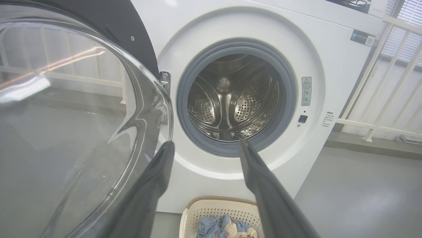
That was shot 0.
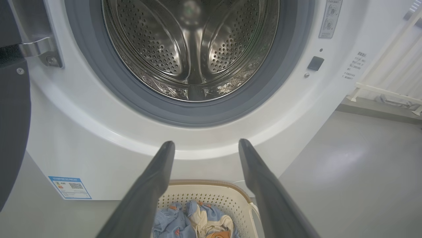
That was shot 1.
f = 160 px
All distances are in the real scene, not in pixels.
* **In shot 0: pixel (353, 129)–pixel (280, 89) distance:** 1457 mm.
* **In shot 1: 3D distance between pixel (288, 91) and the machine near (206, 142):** 189 mm.
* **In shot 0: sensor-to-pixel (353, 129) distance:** 1388 mm.
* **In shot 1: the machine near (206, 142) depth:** 349 mm.
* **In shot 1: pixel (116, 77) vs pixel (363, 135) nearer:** Pixel (116, 77).
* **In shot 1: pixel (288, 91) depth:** 295 mm.
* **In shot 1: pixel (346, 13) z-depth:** 218 mm.
